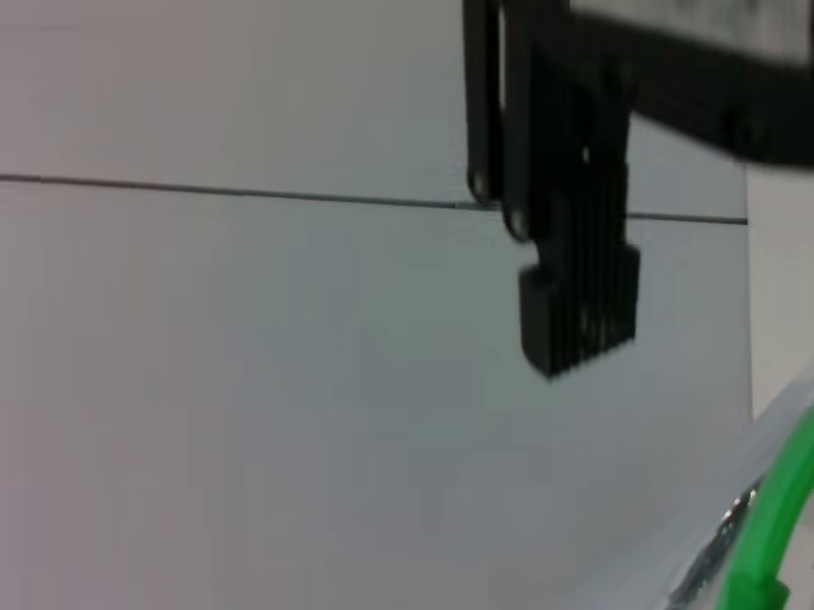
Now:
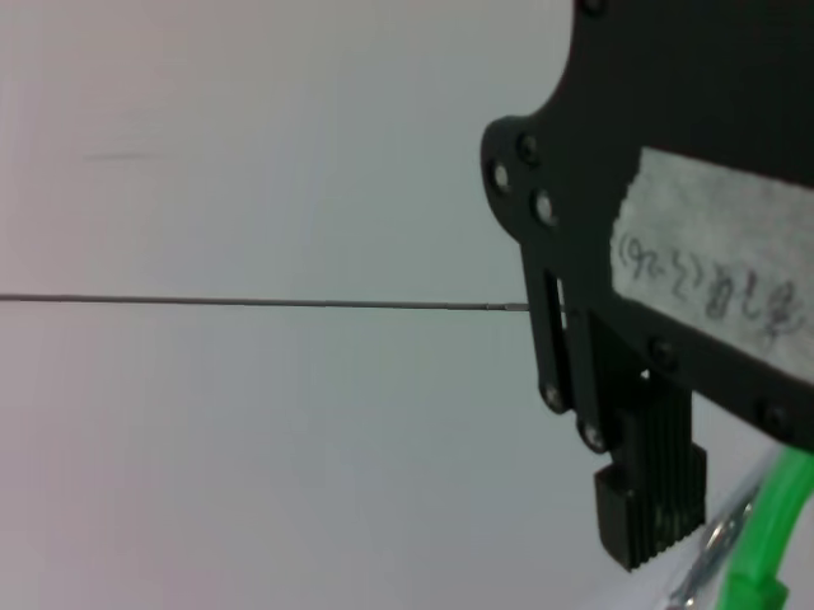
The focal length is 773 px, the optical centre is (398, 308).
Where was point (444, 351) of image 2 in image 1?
[393, 239]
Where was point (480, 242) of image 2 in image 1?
[435, 127]
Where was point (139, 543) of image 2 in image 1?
[72, 420]
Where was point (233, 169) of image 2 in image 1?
[175, 35]
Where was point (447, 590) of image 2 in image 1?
[385, 474]
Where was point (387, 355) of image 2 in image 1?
[334, 240]
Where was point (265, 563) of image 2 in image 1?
[203, 444]
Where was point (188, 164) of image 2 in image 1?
[127, 27]
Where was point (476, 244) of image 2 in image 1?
[431, 130]
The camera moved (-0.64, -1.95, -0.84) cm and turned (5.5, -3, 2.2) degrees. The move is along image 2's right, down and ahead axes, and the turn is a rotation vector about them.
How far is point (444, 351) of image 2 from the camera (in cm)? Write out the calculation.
Match in image 1: (393, 239)
Lens distortion: small
With the camera's turn undone = (393, 239) rotated by (-5.5, 3, -2.2) degrees = (432, 313)
Shift in y = 313 - 351 = -38 px
Pixels from centre = 313 - 308 = 5 px
Depth = (focal length × move down - pixels from centre × move ahead) / shift = (773 × (-1.95) - 5 × (-0.84)) / (-38) = (-1507.35 - (-4.2)) / (-38) = -1503.15 / (-38) = 39.6 cm
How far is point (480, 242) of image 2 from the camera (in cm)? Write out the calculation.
Match in image 1: (435, 127)
Lens distortion: small
With the camera's turn undone = (435, 127) rotated by (-5.5, 3, -2.2) degrees = (469, 201)
Shift in y = 201 - 242 = -41 px
Pixels from centre = 201 - 308 = -107 px
Depth = (focal length × move down - pixels from centre × move ahead) / shift = (773 × (-1.95) - (-107) × (-0.84)) / (-41) = (-1507.35 - 89.88) / (-41) = -1597.23 / (-41) = 39.0 cm
